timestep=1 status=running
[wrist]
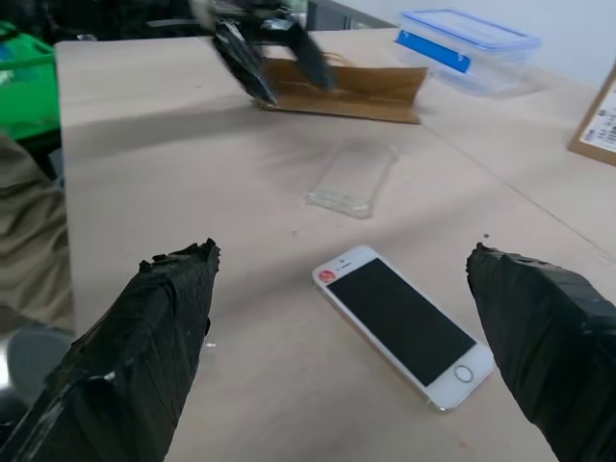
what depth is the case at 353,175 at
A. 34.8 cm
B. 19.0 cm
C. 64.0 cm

A

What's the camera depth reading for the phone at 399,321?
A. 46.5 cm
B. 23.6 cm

B

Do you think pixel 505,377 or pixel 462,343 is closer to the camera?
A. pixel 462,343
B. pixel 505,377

B

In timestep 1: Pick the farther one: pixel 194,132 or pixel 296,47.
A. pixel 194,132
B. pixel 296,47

A

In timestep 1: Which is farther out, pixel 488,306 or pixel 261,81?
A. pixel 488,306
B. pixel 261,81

B

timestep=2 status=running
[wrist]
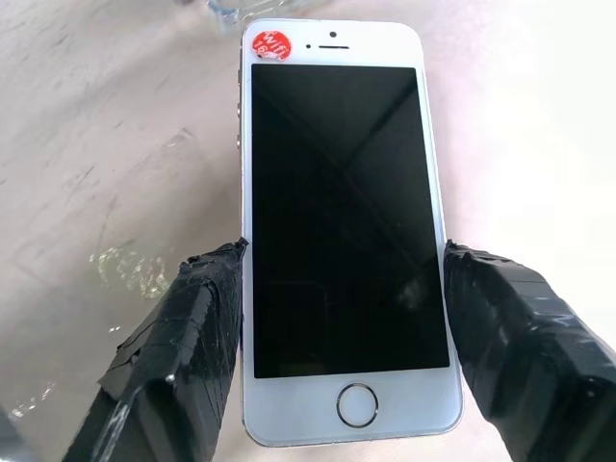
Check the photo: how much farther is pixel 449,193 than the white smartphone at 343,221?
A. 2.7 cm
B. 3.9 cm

A

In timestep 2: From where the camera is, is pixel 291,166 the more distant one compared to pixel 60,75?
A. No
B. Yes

A

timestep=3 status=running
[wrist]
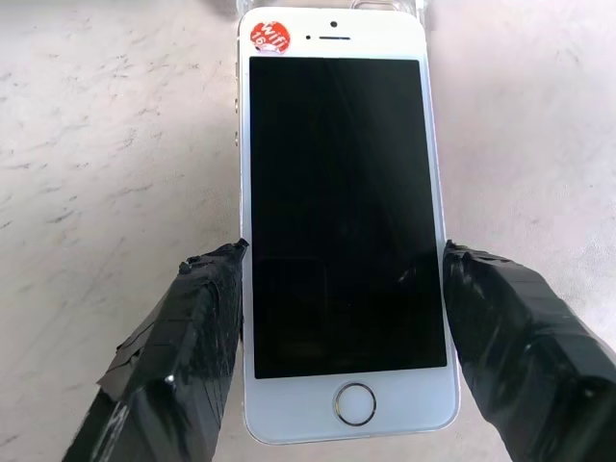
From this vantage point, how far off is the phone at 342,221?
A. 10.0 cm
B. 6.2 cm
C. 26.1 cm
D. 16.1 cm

A

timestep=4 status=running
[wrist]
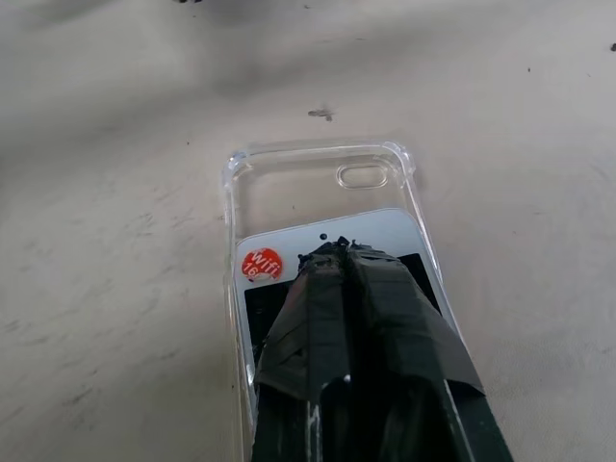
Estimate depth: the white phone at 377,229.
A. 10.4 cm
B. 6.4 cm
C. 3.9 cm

A

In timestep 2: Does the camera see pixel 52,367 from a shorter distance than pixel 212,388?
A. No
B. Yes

A

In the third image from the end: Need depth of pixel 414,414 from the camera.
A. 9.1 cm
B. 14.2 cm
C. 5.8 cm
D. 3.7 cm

A

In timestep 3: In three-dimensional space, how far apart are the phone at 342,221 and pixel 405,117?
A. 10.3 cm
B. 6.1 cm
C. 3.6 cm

C

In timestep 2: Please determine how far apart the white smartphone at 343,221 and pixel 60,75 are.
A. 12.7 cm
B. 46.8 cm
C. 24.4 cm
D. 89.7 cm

A

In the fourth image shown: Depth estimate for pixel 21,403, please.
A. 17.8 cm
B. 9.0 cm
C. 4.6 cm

B

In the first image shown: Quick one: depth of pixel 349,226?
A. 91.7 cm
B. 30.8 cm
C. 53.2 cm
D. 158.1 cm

B

